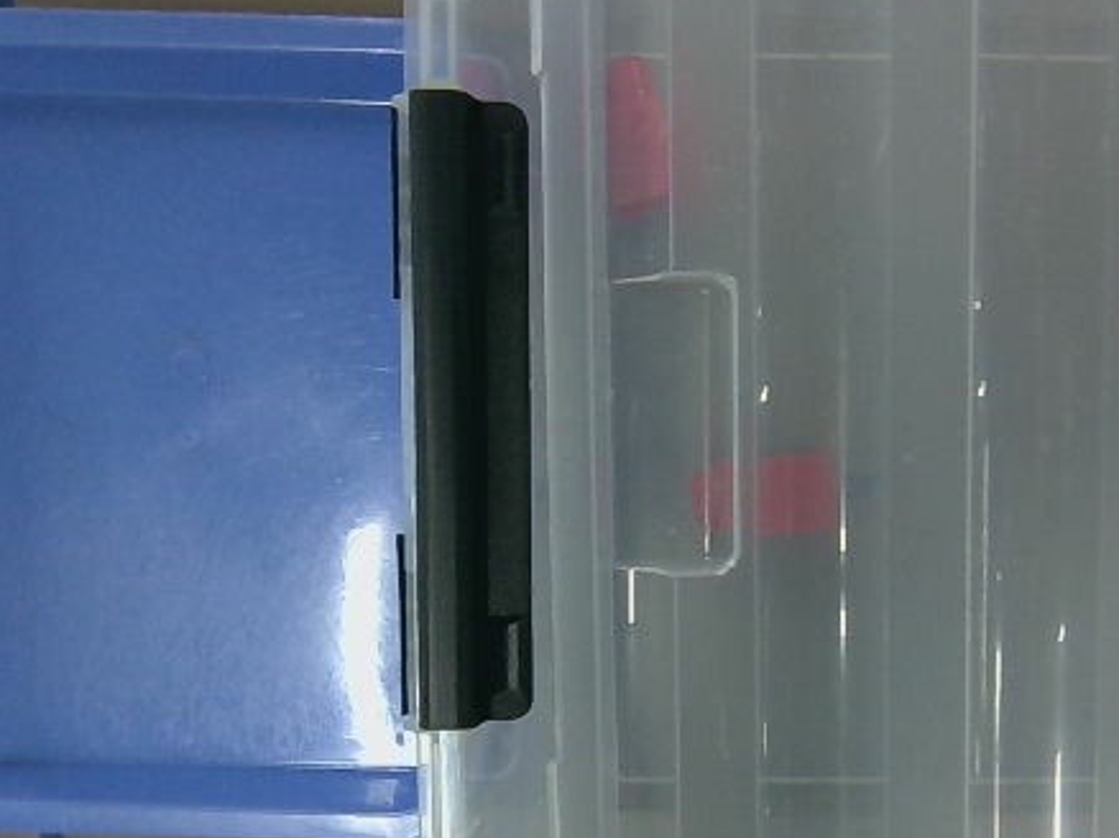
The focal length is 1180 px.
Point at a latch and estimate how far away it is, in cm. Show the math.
Position in the image: (466, 415)
Endpoints: (465, 95), (469, 729)
Span in the image = √((469 − 465)² + (729 − 95)²) = 634 px
Actual span ≈ 17.7 cm
Depth = focal length × actual span / span in the image = 1180 × 17.7 / 634 = 32.9 cm
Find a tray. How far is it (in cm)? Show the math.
Position in the image: (118, 415)
Endpoints: (113, 13), (130, 835)
Span in the image = √((130 − 113)² + (835 − 13)²) = 822 px
Actual span ≈ 33.7 cm
Depth = focal length × actual span / span in the image = 1180 × 33.7 / 822 = 48.4 cm
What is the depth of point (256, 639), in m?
0.511
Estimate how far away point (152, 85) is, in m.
0.487
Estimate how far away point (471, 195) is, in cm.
32.9
